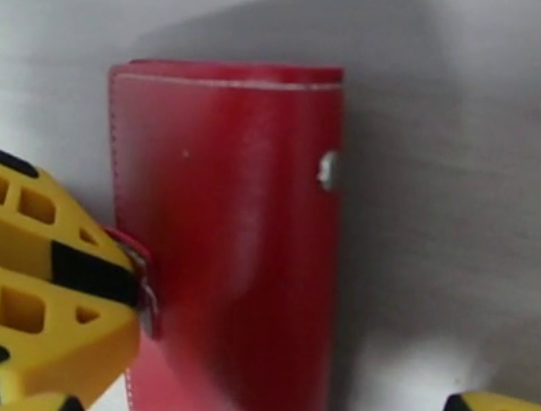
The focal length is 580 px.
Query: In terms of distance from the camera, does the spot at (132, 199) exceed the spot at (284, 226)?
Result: Yes.
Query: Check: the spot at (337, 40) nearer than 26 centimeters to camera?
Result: Yes.
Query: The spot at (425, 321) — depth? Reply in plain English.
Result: From the lens, the spot at (425, 321) is about 10.5 centimeters away.
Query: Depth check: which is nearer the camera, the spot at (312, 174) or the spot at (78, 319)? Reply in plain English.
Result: Comparing the spot at (312, 174) and the spot at (78, 319), the smaller distance from the camera belongs to the spot at (312, 174).
